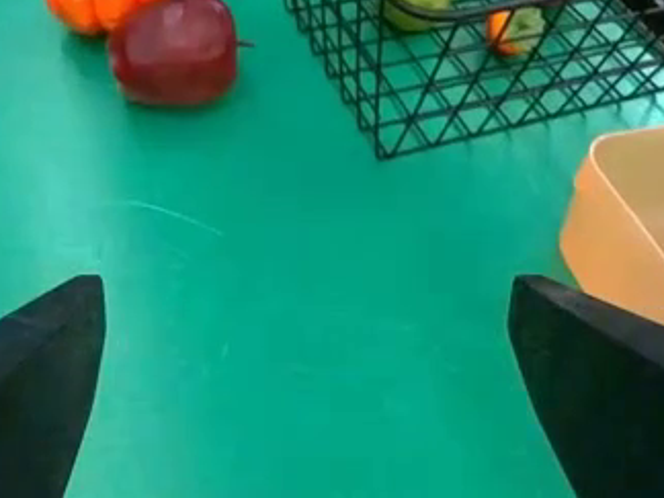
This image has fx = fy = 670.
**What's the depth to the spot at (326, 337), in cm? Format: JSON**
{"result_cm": 32}

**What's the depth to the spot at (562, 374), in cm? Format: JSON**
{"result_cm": 10}

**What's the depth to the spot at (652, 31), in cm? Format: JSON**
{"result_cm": 50}

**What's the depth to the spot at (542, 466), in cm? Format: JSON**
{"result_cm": 30}

